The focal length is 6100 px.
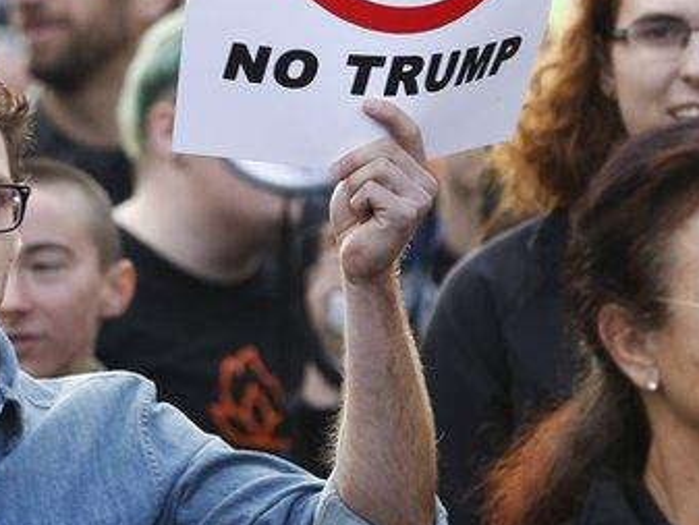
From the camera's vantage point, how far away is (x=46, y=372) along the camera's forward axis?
11173 millimetres

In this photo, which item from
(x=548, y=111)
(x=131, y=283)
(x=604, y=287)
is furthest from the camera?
(x=131, y=283)

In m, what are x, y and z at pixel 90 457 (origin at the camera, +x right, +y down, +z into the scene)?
(-0.34, 0.26, 8.11)

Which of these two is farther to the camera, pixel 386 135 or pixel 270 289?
pixel 270 289

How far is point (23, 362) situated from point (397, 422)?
3561 millimetres

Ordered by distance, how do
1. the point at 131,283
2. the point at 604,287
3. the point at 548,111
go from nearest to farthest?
the point at 604,287
the point at 548,111
the point at 131,283

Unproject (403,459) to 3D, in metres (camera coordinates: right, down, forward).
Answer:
(0.07, 0.25, 7.66)

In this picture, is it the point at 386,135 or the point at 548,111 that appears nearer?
the point at 386,135

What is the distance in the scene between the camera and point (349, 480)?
25.2 ft

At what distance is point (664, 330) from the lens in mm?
7388

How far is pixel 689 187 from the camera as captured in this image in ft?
24.5

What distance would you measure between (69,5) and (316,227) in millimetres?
2263

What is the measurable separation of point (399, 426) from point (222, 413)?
4.19 metres

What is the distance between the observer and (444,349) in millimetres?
9289

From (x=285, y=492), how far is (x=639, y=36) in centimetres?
208

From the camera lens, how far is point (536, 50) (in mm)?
8417

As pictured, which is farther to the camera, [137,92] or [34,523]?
[137,92]

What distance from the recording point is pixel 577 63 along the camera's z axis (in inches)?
395

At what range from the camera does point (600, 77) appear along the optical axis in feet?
32.9

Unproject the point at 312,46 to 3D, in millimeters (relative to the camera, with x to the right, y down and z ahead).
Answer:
(-49, -284, 8027)

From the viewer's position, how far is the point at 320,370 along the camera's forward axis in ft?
40.8

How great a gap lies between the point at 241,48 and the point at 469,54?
40 cm

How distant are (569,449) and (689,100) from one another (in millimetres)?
2283
